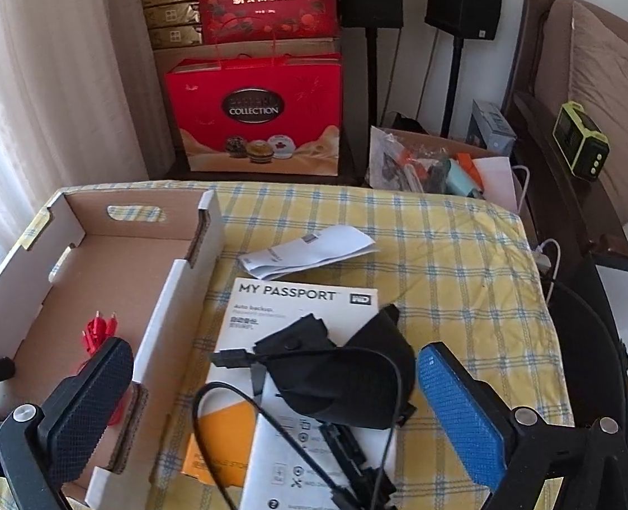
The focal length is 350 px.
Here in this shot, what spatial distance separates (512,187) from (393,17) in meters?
0.45

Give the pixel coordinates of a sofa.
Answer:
[620, 105]

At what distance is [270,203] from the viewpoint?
1.180 ft

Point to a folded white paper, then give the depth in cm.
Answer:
(312,250), 28.5 cm

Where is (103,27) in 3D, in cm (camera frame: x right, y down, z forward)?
(-32.3, -36.2, 37.9)

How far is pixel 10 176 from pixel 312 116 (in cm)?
53.2

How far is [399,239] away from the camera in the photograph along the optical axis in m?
0.33

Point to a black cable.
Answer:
(196, 425)

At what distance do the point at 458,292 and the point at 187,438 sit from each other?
0.804 feet

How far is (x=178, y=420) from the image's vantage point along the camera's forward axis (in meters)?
0.20

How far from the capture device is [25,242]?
316 mm

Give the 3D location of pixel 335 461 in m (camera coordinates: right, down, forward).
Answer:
(0.014, 0.106, 0.155)

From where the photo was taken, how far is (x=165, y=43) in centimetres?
58.7

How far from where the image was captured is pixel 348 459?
152 millimetres

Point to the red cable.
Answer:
(97, 329)

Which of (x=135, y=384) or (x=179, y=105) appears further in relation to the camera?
(x=179, y=105)

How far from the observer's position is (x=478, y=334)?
256 mm

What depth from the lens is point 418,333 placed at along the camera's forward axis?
258 mm

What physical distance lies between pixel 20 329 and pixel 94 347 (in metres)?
0.11

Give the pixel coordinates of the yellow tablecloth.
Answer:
(452, 261)

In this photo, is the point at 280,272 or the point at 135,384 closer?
the point at 135,384

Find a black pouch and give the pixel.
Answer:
[340,373]

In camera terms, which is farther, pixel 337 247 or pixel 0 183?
pixel 0 183
